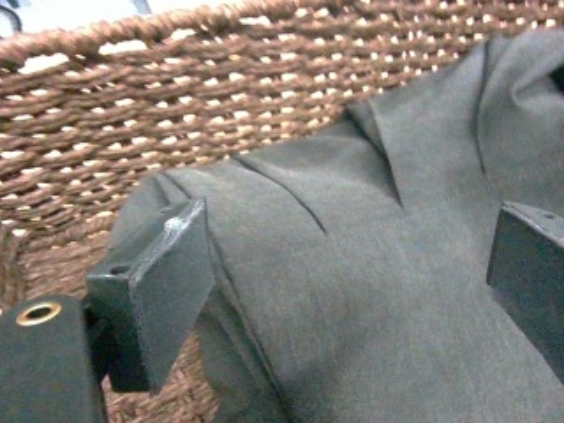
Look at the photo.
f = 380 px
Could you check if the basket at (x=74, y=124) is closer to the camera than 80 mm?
No
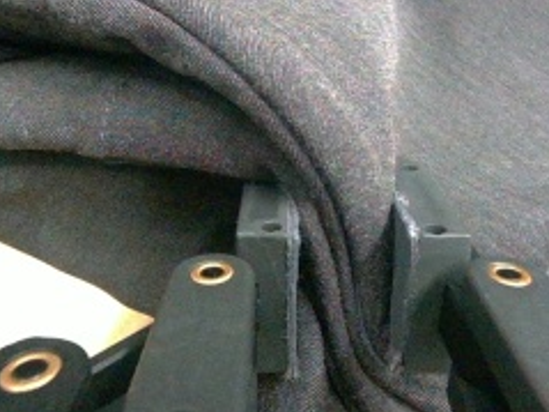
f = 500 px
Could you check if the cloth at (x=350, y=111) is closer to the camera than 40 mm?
No
